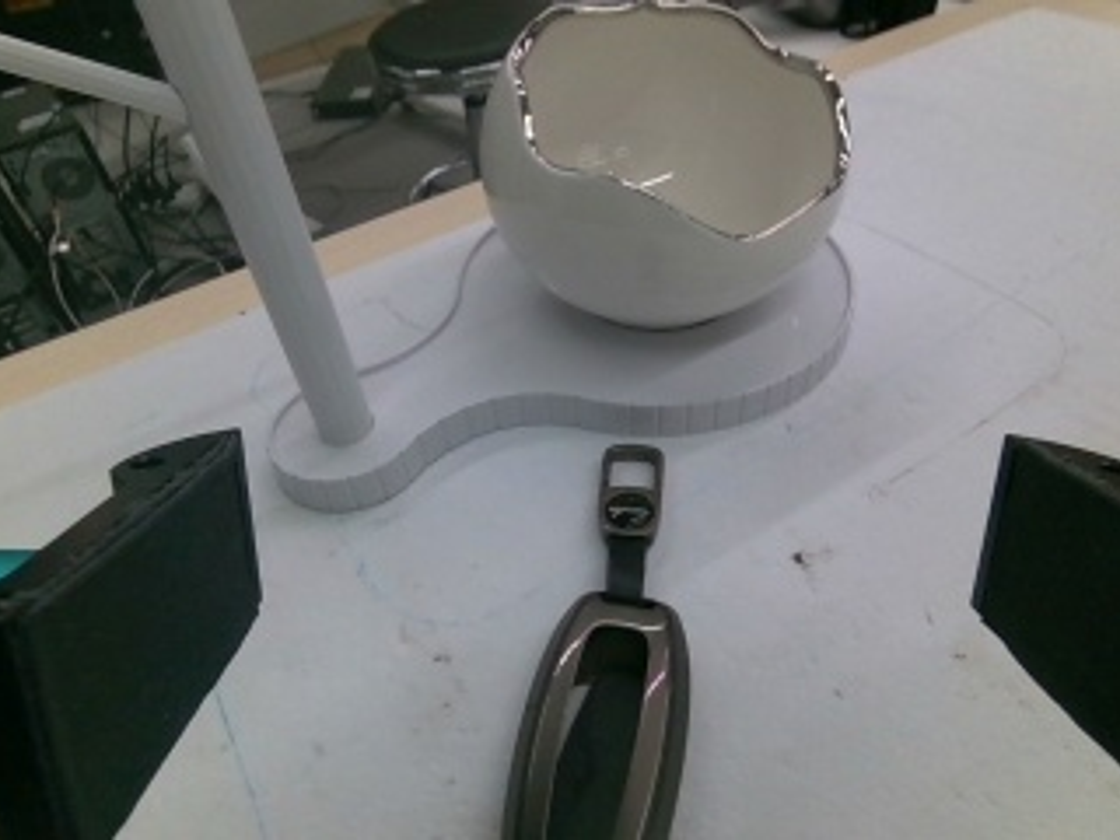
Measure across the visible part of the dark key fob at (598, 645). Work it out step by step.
Actual size ≈ 3.7 cm
Edges: (549, 637), (687, 660)
Apparent size = √((687 − 549)² + (660 − 637)²) = 140 px
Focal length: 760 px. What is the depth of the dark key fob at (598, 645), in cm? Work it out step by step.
Distance from the camera = focal length × actual size / apparent size = 760 × 3.7 / 140 = 20.1 cm
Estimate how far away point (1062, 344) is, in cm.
29.9
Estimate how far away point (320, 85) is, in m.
2.231
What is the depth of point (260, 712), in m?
0.210
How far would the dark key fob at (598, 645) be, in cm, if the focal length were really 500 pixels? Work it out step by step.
Distance from the camera = focal length × actual size / apparent size = 500 × 3.7 / 140 = 13.2 cm
